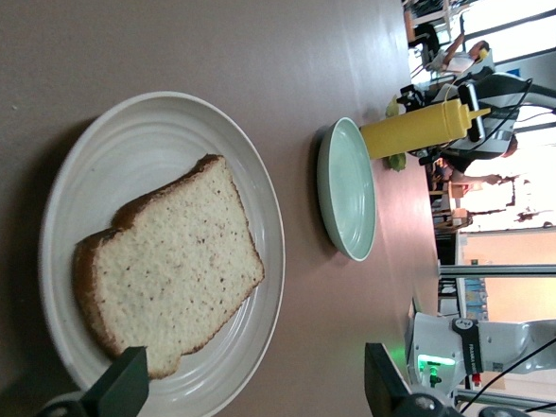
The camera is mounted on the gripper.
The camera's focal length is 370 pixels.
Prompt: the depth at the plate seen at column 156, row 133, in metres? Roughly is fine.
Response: 0.23

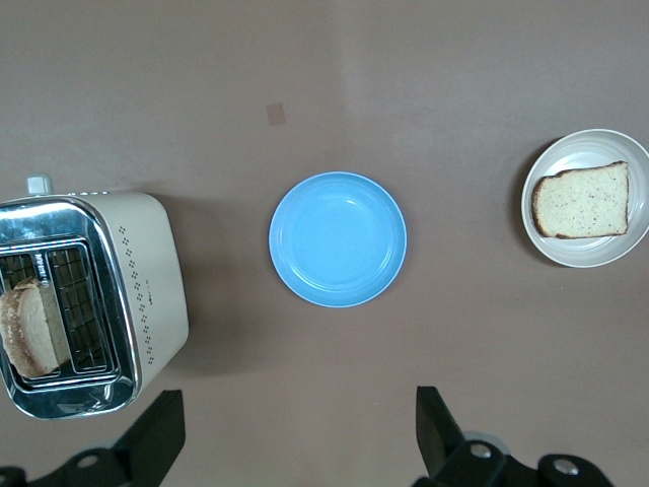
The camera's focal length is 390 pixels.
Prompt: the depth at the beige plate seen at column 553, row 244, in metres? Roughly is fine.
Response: 0.58

